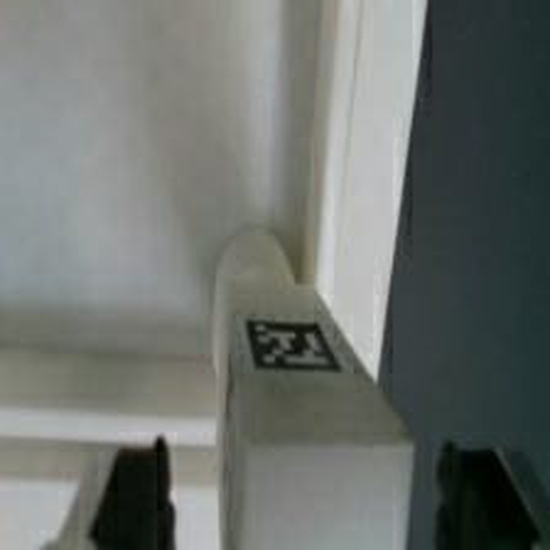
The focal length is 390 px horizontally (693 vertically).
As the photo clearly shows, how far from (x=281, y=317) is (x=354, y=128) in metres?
0.05

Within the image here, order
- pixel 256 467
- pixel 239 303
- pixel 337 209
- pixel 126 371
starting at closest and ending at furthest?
pixel 256 467 < pixel 239 303 < pixel 337 209 < pixel 126 371

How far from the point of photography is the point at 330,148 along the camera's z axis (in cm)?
13.0

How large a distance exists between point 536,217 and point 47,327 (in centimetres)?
21.1

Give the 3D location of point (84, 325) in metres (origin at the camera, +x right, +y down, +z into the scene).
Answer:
(-0.078, 0.012, 0.157)

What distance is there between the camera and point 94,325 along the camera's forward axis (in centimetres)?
15.7

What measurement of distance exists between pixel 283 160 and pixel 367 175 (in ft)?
0.12

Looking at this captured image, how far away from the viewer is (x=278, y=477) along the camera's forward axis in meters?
0.07

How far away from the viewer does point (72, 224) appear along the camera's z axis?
0.488 feet

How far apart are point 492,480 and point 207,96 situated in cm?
11.5

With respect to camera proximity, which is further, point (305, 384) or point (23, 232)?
point (23, 232)

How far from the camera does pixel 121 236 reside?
15.2cm

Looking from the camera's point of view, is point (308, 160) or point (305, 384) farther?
point (308, 160)

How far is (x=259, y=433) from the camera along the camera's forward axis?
6.7cm

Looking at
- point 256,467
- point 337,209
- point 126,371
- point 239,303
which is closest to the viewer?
point 256,467

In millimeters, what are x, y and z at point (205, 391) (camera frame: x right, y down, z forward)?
(-29, 27, 154)

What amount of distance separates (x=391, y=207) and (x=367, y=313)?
23 mm

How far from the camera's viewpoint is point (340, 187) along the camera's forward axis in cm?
13.3

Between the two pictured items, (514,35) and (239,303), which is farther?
(514,35)

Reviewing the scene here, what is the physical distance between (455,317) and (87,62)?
16.6 cm

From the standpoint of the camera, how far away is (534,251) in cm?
17.9

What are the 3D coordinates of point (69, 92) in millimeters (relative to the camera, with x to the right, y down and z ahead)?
(-75, -36, 140)

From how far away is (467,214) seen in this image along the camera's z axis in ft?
0.56
